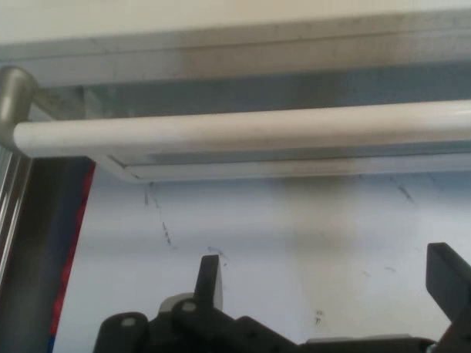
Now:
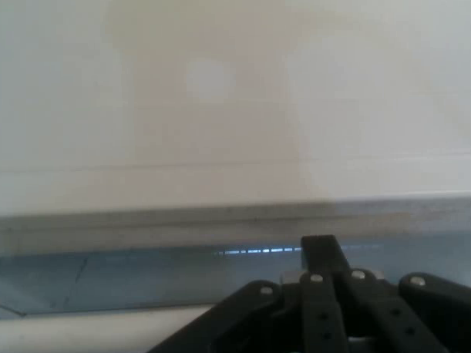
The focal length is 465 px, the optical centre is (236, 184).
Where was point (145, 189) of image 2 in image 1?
[207, 13]
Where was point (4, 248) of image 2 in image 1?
[103, 73]
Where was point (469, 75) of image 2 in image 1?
out of view
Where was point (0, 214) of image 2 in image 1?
[97, 36]
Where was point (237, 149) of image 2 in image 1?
out of view
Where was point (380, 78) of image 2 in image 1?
out of view
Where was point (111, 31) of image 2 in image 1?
out of view
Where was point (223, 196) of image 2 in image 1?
[273, 16]
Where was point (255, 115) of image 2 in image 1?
out of view
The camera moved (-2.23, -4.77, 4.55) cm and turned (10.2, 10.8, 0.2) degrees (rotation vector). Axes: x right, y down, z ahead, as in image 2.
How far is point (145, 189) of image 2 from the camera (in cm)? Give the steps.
Match in image 1: (207, 13)
Lens distortion: small
With the camera's turn undone = (207, 13) rotated by (-10.2, -10.8, -0.2) degrees = (120, 99)
Shift in y = 99 - 189 = -90 px
Pixels from centre = 99 - 184 = -85 px
Depth = (focal length * move down - pixels from centre * move ahead) / shift = (465 * (-4.77) - (-85) * 4.55) / (-90) = (-2218.05 - (-386.75)) / (-90) = -1831.3 / (-90) = 20.3 cm
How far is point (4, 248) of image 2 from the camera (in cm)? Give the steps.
Match in image 1: (103, 73)
Lens distortion: small
With the camera's turn undone = (103, 73) rotated by (-10.2, -10.8, -0.2) degrees = (6, 154)
Shift in y = 154 - 248 = -94 px
Pixels from centre = 154 - 184 = -30 px
Depth = (focal length * move down - pixels from centre * move ahead) / shift = (465 * (-4.77) - (-30) * 4.55) / (-94) = (-2218.05 - (-136.5)) / (-94) = -2081.55 / (-94) = 22.1 cm
